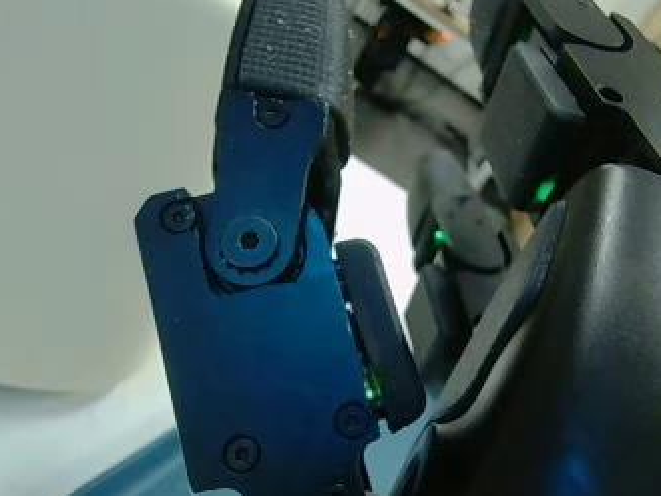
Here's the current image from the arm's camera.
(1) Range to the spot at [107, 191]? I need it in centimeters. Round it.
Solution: 19 cm
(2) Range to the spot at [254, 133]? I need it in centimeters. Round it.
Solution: 8 cm
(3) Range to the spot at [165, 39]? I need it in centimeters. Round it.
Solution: 17 cm
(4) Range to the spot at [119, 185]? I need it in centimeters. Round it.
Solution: 19 cm
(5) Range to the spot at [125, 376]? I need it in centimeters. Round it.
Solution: 26 cm
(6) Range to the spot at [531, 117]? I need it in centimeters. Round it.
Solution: 9 cm
